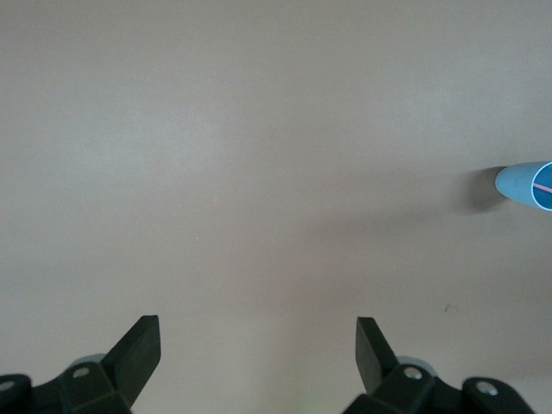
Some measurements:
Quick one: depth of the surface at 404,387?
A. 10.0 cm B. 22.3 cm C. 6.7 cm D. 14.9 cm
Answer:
A
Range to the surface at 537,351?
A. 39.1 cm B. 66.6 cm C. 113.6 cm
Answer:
B
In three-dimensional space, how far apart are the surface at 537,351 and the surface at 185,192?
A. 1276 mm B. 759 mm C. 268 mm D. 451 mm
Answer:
B
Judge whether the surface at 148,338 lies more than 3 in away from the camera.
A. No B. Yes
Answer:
B
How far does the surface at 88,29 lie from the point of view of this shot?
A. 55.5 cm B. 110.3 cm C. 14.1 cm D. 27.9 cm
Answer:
A
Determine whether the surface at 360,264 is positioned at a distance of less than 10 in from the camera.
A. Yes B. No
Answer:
B
